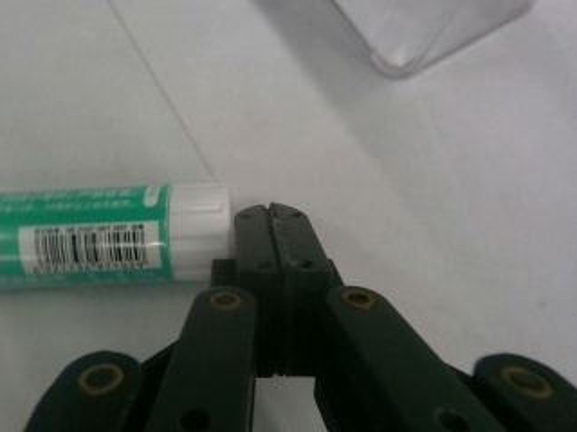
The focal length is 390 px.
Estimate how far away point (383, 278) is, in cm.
11.1
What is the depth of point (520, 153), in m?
0.118
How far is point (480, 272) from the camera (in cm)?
11.0
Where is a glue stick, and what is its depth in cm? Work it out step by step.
Position in the image: (143, 233)
Edge pixels: (38, 190), (42, 286)
Size in the image = sqrt((42 - 38)^2 + (286 - 190)^2) = 96 px
Actual size: about 2.6 cm
Distance from the camera = focal length * actual size / size in the image = 390 * 2.6 / 96 = 10.6 cm
